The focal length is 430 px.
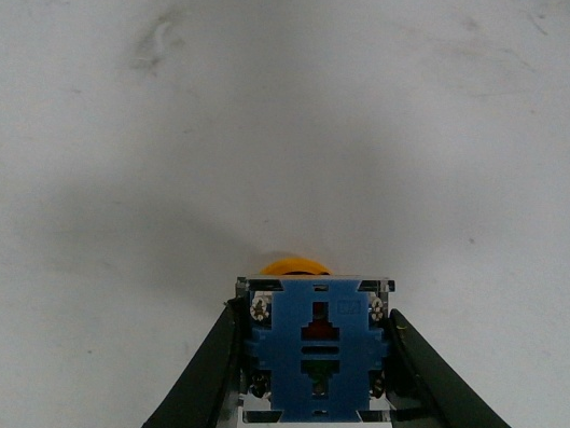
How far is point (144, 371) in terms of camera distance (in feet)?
0.525

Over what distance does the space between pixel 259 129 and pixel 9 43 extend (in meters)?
0.109

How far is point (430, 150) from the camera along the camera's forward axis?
18.0cm

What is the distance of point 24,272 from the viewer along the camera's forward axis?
6.35 inches

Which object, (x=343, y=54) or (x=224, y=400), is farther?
(x=343, y=54)

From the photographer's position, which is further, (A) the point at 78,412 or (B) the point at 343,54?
(B) the point at 343,54

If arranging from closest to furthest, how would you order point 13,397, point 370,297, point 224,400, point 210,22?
point 224,400, point 370,297, point 13,397, point 210,22

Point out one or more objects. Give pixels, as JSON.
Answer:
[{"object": "yellow cap", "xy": [295, 267]}]

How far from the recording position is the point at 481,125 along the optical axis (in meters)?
0.183

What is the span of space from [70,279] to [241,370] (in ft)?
0.335

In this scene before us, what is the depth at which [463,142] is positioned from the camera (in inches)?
7.15

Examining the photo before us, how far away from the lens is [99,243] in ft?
0.541

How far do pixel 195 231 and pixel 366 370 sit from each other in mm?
97

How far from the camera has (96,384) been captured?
15.8 centimetres

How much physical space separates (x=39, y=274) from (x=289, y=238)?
0.098 m

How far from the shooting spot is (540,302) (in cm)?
17.5

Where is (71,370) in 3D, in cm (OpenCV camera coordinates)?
(-8.1, 5.9, 15.8)

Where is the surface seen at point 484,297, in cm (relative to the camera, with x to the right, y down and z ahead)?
(8.0, 3.3, 17.4)
